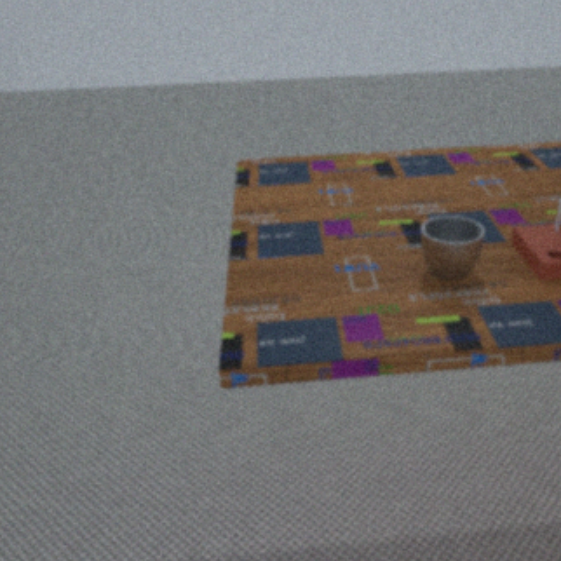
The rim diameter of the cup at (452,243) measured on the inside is 3 in.
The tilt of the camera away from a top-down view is 59°.
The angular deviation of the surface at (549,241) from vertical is 90°.
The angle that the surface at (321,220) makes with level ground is 0°.
